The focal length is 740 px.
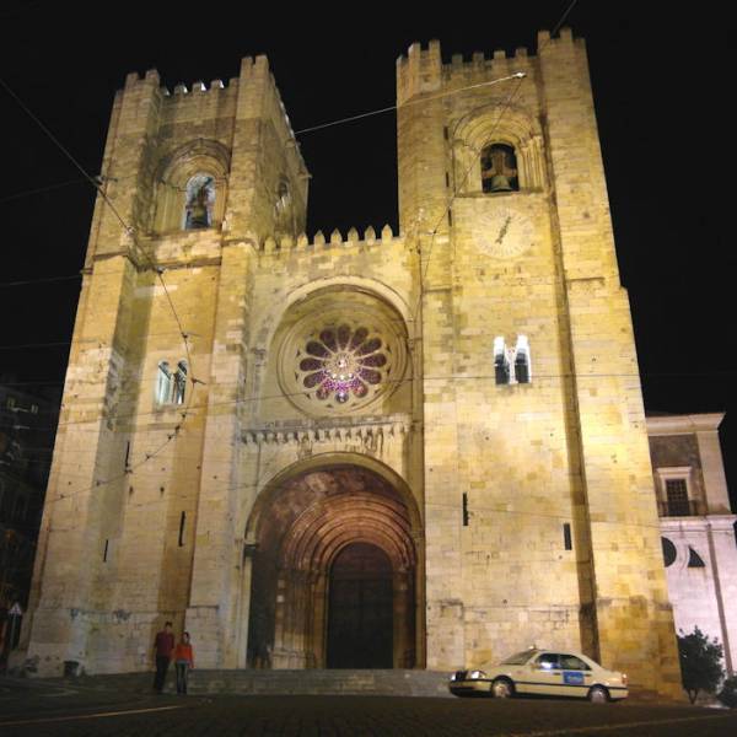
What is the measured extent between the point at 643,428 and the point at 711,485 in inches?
519

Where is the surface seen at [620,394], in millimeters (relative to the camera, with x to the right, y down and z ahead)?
(5000, 523, 14703)

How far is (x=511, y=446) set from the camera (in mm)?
14961

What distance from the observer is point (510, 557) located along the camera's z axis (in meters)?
14.1

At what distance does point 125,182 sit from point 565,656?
15378mm

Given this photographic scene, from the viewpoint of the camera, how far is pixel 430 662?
43.3 feet

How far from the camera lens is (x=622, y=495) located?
1395cm

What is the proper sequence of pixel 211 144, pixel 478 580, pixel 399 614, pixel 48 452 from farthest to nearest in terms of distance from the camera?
pixel 48 452 > pixel 211 144 > pixel 399 614 > pixel 478 580

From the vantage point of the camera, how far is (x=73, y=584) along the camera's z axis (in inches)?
591

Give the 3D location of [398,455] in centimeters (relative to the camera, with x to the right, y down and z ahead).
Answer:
(63, 181, 1550)

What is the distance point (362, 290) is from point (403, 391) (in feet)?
8.87

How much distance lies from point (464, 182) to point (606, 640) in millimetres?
10772

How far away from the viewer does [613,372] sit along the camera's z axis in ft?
48.9

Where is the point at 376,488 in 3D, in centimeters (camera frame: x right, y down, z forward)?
(18, 271, 1677)

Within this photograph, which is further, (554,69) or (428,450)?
(554,69)

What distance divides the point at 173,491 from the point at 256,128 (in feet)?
31.8

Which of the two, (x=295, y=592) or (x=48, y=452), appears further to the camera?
(x=48, y=452)

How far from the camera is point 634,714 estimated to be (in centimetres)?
722

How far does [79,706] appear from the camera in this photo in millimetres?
7367

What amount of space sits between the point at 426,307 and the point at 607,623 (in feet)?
23.7

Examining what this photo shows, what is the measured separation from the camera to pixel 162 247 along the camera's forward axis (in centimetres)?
1886

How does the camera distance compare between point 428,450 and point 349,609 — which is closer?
point 428,450

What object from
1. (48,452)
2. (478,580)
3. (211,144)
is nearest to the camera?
(478,580)
